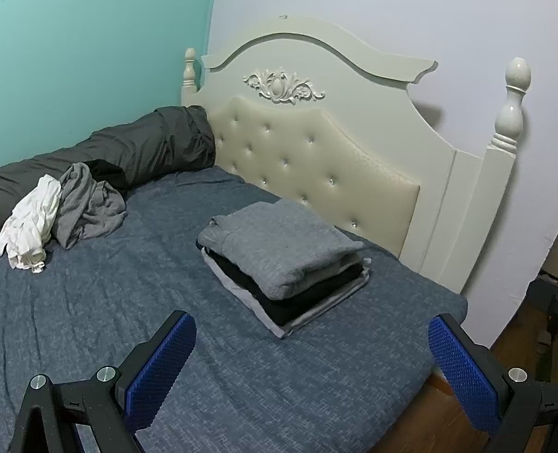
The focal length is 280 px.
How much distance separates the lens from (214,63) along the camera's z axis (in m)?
1.03

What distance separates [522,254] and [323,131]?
630 millimetres

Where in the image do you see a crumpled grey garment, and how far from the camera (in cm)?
(86, 207), 78.6 cm

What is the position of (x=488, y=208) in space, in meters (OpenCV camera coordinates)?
(0.445, -0.042, 0.493)

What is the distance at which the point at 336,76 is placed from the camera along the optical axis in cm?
67.0

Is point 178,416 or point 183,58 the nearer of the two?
point 178,416

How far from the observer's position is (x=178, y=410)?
0.36m

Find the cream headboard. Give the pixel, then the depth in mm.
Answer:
(324, 154), 779 mm

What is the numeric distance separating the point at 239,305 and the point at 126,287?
0.937 ft

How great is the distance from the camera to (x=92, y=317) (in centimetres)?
51.4

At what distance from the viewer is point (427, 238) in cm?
63.9

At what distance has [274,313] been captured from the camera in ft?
1.63

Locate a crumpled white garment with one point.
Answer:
[31, 220]

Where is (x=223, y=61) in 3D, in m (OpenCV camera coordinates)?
(-0.237, -0.652, 0.988)

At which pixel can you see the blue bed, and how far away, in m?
(79, 329), 0.476 m

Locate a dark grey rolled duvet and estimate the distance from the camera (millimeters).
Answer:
(125,144), 1012 millimeters

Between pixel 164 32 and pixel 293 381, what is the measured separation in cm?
146.8

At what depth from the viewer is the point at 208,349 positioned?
0.48m

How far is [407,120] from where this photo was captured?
57.7 centimetres

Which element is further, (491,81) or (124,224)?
(124,224)

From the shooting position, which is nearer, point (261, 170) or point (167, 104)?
point (261, 170)

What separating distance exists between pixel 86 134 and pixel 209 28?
79.9 cm
